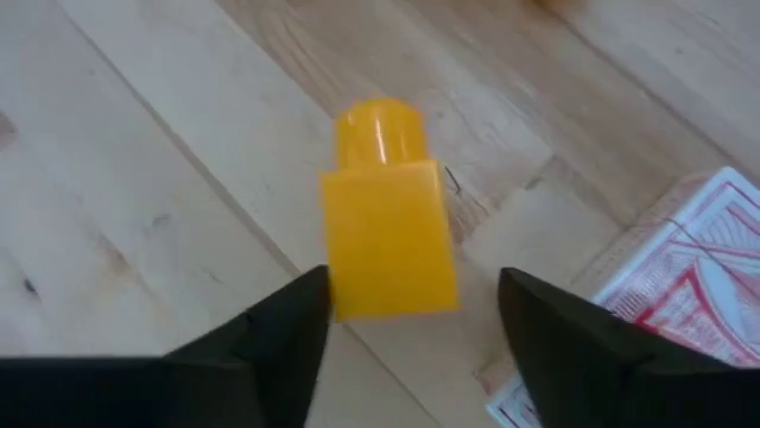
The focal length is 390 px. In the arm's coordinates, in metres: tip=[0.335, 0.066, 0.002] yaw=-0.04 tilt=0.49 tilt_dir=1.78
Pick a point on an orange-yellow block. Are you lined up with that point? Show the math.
Orange-yellow block: pixel (386, 225)
Spot straight below the gripper: (418, 282)
Offset right in the picture ≈ -0.008 m
Offset up in the picture ≈ 0.015 m
Picture right, in the arm's axes = (cos(yaw), sin(yaw)) = (cos(-0.04), sin(-0.04)) = (0.999, -0.040)
Picture up, in the arm's axes = (-sin(yaw), cos(yaw)) = (0.040, 0.999)
Move = offset right · picture right + offset up · picture up = -0.008 · (0.999, -0.040) + 0.015 · (0.040, 0.999) = (-0.007, 0.015) m
Goal = tip + move = (0.335, 0.066) + (-0.007, 0.015) = (0.328, 0.081) m
Length of the move = √((-0.007)² + 0.015²) = 0.017 m
Lined up (within 0.02 m)? 0.017 < 0.02, so yes
